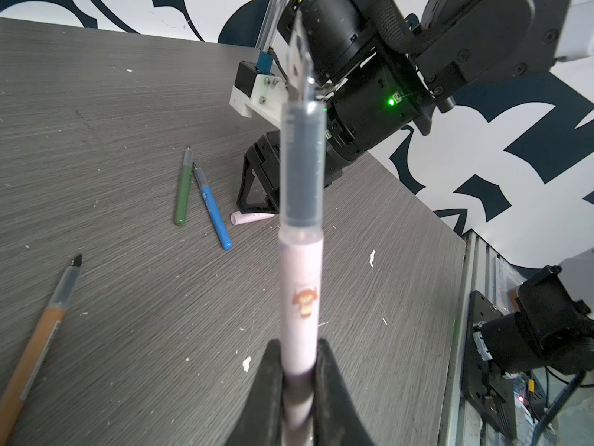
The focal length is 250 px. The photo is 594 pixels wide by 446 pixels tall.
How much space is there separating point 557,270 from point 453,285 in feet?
0.545

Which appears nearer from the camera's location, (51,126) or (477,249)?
(51,126)

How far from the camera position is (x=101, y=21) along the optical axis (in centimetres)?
41.9

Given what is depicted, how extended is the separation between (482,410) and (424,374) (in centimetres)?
7.7

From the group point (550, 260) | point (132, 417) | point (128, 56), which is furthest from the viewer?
point (550, 260)

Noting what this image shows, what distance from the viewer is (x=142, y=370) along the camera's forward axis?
18.6cm

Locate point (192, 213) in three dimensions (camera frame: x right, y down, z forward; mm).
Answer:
(-120, -11, 283)

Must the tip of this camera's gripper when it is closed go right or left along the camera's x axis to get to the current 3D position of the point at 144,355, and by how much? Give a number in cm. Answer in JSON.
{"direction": "left", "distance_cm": 11.6}

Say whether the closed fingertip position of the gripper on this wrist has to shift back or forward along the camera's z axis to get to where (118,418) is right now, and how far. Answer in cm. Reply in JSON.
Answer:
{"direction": "forward", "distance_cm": 7.0}

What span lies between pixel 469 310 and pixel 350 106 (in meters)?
0.397

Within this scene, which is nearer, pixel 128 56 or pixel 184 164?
pixel 184 164

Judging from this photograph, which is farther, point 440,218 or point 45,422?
point 440,218

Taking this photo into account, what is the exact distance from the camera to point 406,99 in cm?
17.5

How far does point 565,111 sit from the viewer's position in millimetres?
457

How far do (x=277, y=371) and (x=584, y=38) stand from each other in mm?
223

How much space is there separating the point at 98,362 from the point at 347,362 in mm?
220

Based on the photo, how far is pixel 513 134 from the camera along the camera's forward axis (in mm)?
508

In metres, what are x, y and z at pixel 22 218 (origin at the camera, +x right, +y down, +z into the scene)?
(-0.228, -0.004, 0.203)

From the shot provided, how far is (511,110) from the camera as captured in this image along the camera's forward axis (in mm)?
496

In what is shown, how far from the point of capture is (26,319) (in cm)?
17.2

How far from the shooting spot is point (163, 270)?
0.764 feet

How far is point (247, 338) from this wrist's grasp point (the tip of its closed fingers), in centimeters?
15.4

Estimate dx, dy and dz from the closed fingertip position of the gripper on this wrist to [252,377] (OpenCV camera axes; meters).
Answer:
(-0.037, 0.077, 0.121)

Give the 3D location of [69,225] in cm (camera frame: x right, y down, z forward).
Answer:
(-20.1, 0.2, 21.7)

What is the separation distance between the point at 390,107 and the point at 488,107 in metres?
0.488

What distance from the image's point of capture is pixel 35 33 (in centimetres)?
33.3

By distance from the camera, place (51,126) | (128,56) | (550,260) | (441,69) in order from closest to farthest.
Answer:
(441,69) < (51,126) < (128,56) < (550,260)
